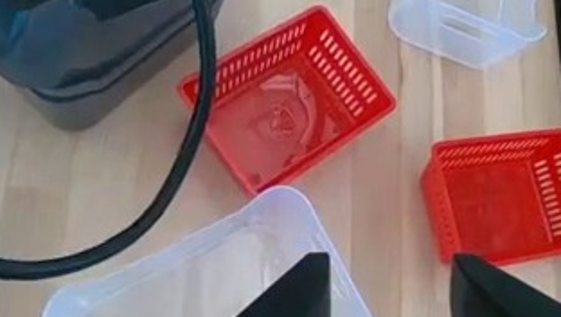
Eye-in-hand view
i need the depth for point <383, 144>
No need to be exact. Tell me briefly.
Around 560 millimetres.

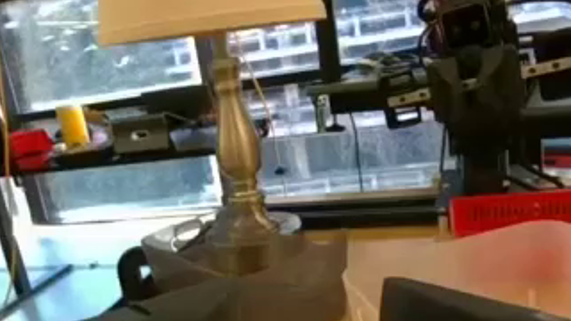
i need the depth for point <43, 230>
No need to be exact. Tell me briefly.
Around 4417 millimetres.

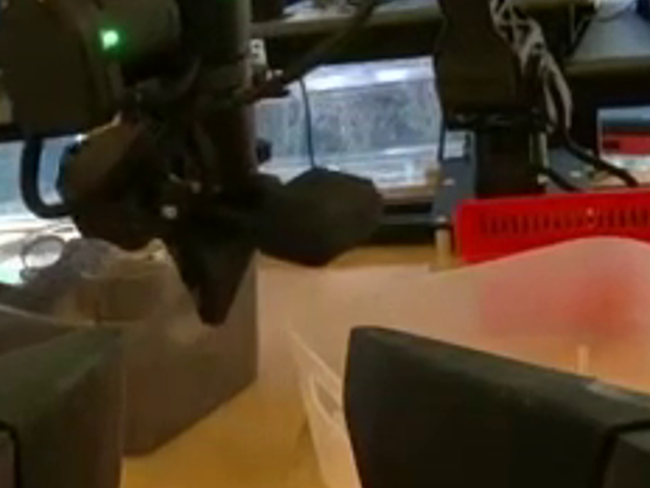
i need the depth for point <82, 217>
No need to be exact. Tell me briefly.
Around 438 millimetres.

